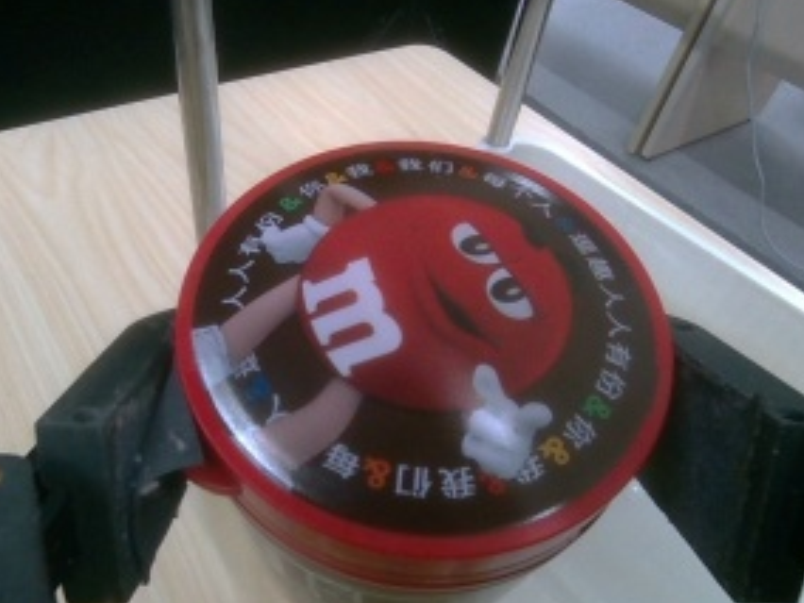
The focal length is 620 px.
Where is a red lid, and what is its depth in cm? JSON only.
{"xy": [423, 341], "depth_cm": 7.7}
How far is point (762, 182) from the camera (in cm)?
167.7
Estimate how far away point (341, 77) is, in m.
0.512
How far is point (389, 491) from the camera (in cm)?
6.8
